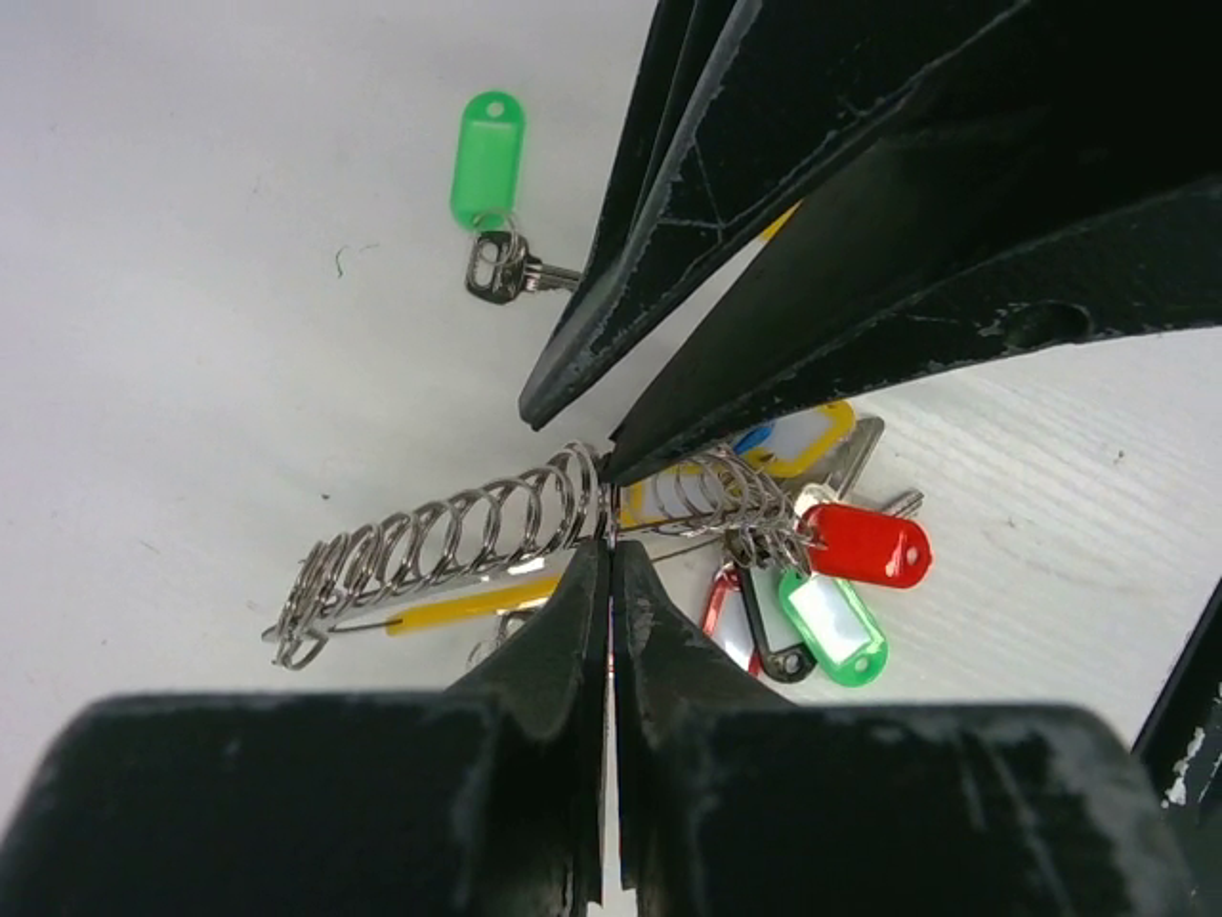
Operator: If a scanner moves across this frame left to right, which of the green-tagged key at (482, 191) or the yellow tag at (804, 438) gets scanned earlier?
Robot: The green-tagged key
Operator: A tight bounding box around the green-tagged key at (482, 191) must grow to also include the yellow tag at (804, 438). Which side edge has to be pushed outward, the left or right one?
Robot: Right
